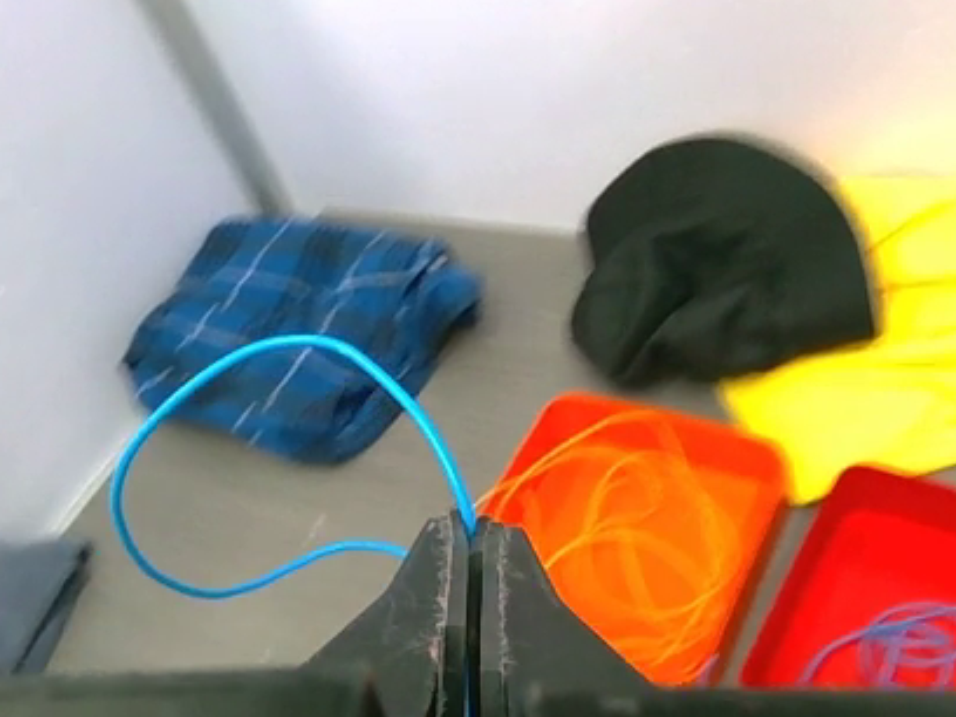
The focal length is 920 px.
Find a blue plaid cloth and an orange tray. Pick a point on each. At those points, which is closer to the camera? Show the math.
Blue plaid cloth: pixel (387, 291), depth: about 83.4 cm
Orange tray: pixel (638, 497), depth: about 67.4 cm
Compare the depths: 67.4 < 83.4
Closer: orange tray
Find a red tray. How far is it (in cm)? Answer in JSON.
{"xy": [893, 537], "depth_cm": 60.3}
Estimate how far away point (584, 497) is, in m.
0.688
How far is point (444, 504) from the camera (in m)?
0.727
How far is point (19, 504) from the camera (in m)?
0.860
